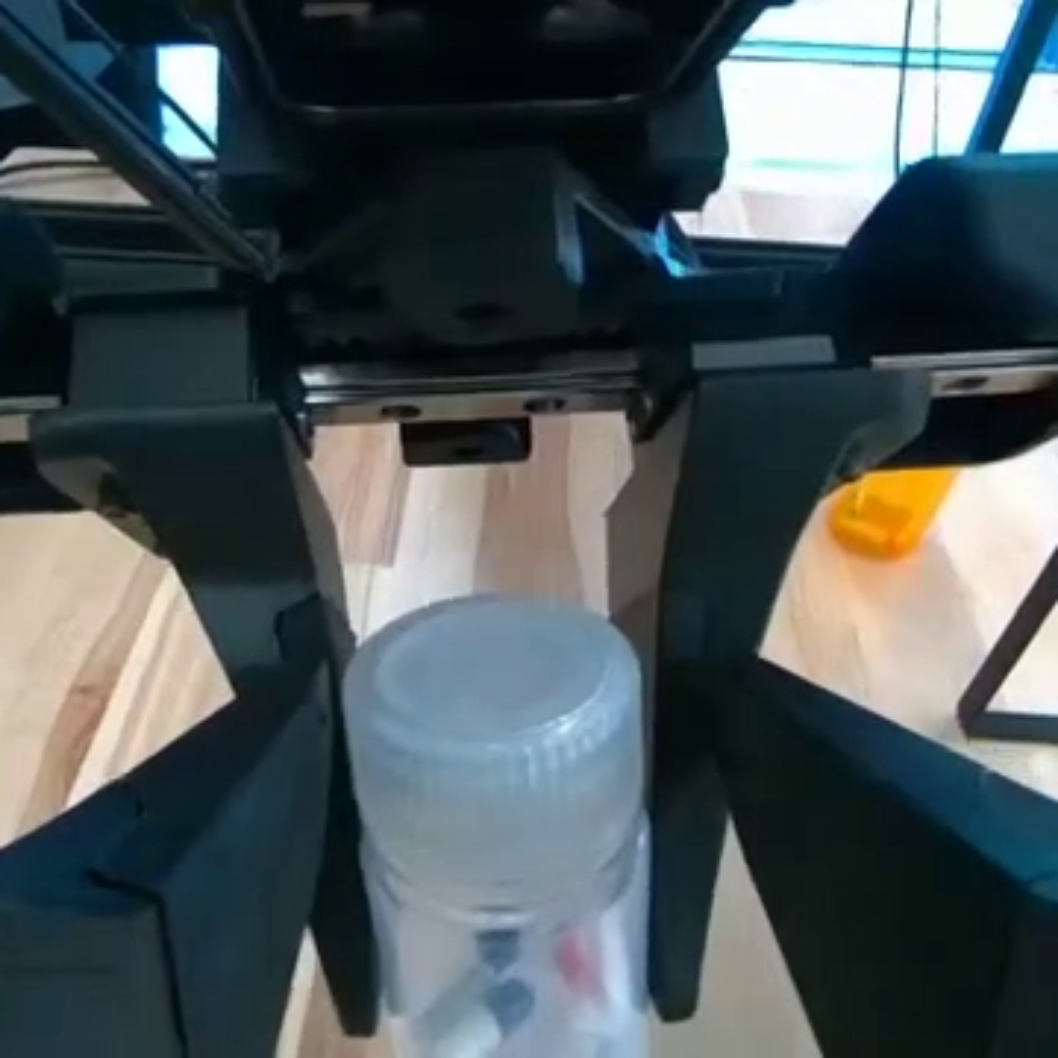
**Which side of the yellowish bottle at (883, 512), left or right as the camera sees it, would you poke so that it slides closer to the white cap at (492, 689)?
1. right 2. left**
1. right

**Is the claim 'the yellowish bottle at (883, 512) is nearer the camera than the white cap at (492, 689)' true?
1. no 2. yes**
1. no

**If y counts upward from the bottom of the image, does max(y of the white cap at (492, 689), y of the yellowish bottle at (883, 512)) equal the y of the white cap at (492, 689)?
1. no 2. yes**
1. no

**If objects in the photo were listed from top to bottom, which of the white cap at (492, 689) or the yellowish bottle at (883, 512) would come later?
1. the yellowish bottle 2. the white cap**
2. the white cap

